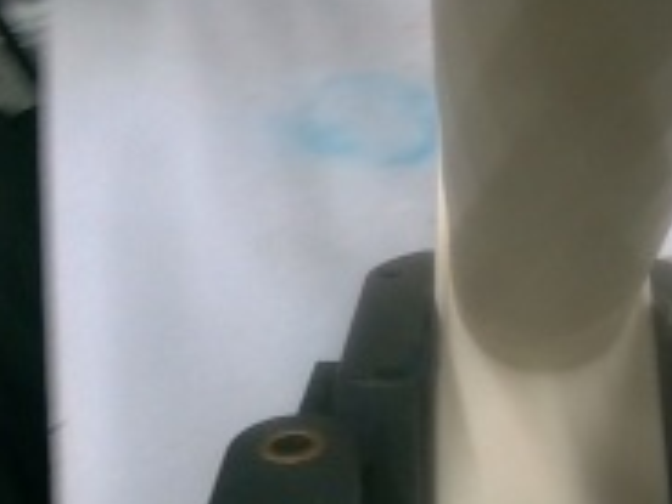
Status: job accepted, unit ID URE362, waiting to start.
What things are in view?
A large cream object between dark gripper parts, and a white surface with a faint ring-shaped mark.
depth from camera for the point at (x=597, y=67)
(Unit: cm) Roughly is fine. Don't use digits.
six centimetres
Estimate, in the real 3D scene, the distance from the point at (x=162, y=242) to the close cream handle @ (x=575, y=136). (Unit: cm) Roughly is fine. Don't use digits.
twenty centimetres
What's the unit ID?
URE362.
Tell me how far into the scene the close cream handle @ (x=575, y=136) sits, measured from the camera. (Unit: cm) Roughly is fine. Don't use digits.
seven centimetres
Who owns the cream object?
Can't tell from the photo.
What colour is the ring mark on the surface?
Light blue.
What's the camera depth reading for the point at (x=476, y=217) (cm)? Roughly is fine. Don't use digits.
eight centimetres
